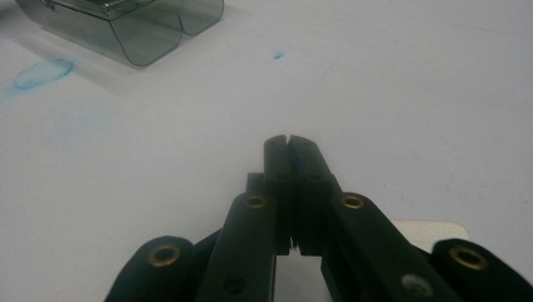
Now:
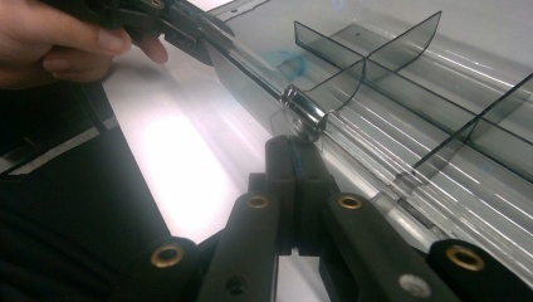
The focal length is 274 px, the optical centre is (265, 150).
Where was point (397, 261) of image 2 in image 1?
on the gripper
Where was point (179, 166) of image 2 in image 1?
out of view
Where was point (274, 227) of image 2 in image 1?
on the gripper
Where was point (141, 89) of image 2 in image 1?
out of view
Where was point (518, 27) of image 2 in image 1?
[215, 28]
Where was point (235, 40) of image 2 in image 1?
out of view
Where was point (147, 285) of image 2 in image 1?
on the gripper
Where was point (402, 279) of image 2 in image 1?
on the gripper
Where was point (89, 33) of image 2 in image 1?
out of view
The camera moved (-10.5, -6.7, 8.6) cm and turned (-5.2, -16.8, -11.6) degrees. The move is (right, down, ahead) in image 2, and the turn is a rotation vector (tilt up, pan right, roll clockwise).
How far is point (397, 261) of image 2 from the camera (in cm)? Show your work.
Same point in image 1: it moves with the camera, so can't triangulate
Depth by eye ≈ 5.1 cm
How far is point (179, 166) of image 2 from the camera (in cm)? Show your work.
Same point in image 1: out of view, so can't triangulate
Depth by eye ≈ 15.3 cm
